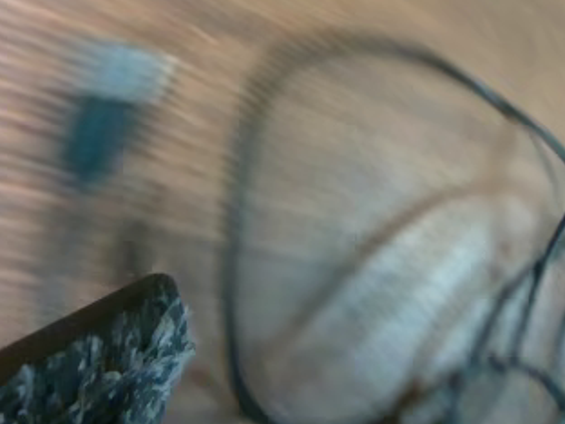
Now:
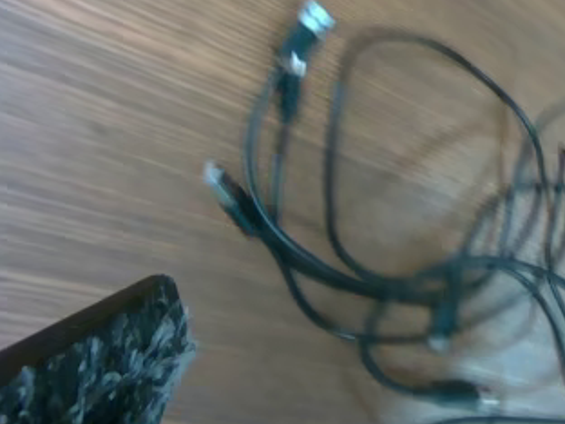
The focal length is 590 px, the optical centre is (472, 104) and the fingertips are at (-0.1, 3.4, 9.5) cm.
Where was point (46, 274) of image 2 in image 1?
out of view
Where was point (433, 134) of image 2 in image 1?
[414, 191]
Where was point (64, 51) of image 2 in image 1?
out of view
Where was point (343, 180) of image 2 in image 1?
[259, 290]
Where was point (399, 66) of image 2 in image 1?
[358, 85]
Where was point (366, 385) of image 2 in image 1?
out of view
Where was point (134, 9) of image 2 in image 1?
out of view
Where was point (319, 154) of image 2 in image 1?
[210, 255]
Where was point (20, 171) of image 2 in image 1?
out of view
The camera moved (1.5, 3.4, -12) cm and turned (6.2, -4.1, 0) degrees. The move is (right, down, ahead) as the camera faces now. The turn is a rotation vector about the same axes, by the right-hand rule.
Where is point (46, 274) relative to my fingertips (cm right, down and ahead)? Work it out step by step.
Same point in image 1: out of view, so can't triangulate
Estimated depth ≈ 20.5 cm
Right of the camera ≈ -15.0 cm
Down from the camera ≈ 6.0 cm
From the fingertips = (right, down, depth) - fingertips = (-15.0, 6.0, 20.5) - (-0.1, 3.4, 9.5) = (-14.9, 2.6, 11.0) cm
If I closed now, would that point be between the fingertips? no
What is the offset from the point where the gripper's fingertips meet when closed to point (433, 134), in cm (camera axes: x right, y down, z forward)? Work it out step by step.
Same point in image 1: (414, 191)
Lens distortion: small
Without the rotation = (414, 191) rotated by (-6.2, 4.1, 0) degrees = (456, 257)
Parallax in y = 257 - 134 = 123 px
Pixels from centre = 257 - 104 = 153 px
Depth = (focal length × move down - pixels from centre × move ahead) / parallax = (590 × 3.4 - 153 × (-12)) / 123 = (2006 - (-1836)) / 123 = 3842 / 123 = 31.2 cm
Right of the camera = (x - centre x) × depth / focal length = (433 - 472) × 31.2 / 590 = -2.1 cm
Down from the camera = (y - centre y) × depth / focal length = (134 - 104) × 31.2 / 590 = 1.6 cm
From the fingertips = (right, down, depth) - fingertips = (-2.1, 1.6, 31.2) - (-0.1, 3.4, 9.5) = (-2.0, -1.8, 21.7) cm
If I closed now, would that point be between the fingertips? no
